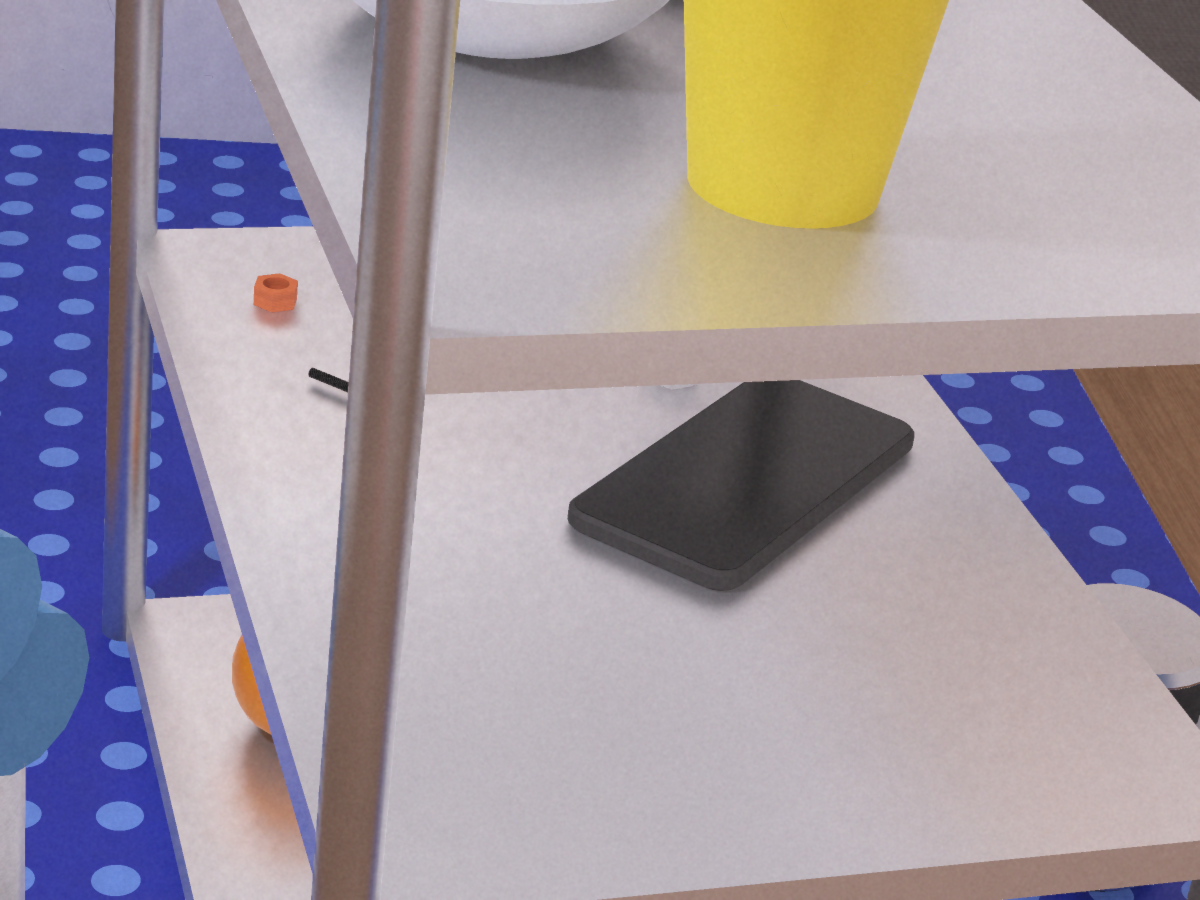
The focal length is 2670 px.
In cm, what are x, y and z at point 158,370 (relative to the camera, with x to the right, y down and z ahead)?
(-23.3, -4.2, 140.8)

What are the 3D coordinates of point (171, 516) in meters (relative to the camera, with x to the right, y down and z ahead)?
(-0.206, 0.032, 1.284)

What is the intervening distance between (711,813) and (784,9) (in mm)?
248

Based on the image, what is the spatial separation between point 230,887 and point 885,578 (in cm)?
28.9

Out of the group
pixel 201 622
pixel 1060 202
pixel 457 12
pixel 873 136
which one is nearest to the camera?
pixel 457 12

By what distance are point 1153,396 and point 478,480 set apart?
2439mm

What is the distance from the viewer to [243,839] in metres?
1.053

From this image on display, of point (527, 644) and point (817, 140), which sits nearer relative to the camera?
point (817, 140)

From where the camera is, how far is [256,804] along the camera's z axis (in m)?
1.073

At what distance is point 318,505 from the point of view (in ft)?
3.042

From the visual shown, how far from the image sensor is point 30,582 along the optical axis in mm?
795

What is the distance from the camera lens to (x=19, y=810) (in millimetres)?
869

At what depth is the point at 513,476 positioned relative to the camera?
0.959 meters

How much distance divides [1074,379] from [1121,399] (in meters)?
1.786

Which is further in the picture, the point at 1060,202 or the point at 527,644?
the point at 527,644

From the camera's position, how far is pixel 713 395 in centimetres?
103.0

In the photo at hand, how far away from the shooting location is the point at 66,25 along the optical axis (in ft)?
5.331

